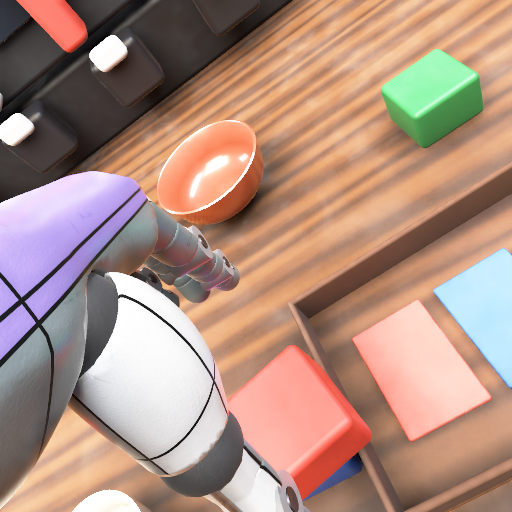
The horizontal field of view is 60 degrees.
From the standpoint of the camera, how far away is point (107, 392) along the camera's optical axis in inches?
3.36

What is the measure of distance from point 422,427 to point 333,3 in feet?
1.471

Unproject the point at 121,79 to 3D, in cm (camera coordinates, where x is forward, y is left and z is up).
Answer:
(48.1, 14.5, 19.1)

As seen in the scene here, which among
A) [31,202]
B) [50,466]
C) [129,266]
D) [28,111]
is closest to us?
[31,202]

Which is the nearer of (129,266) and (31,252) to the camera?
(31,252)

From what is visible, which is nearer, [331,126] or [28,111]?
[331,126]

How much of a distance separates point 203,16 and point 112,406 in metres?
0.477

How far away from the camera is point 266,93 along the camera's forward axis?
46.3cm

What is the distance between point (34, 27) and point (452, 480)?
529 mm

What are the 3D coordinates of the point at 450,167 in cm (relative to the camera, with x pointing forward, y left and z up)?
(30.8, -13.5, 6.1)

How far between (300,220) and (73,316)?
0.287 meters

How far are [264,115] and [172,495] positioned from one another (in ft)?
1.117

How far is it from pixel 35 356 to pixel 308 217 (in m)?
0.297

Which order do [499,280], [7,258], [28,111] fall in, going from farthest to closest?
[28,111] → [499,280] → [7,258]

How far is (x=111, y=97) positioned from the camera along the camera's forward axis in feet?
1.772

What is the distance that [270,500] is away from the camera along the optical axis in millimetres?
119

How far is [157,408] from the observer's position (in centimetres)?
9.0

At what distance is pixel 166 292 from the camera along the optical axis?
0.217m

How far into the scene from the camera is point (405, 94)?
315mm

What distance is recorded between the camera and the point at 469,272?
253 mm

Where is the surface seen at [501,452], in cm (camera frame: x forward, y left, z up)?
(20.7, -11.4, -9.1)

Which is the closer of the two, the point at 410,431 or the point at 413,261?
the point at 410,431

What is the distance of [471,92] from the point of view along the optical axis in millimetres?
301
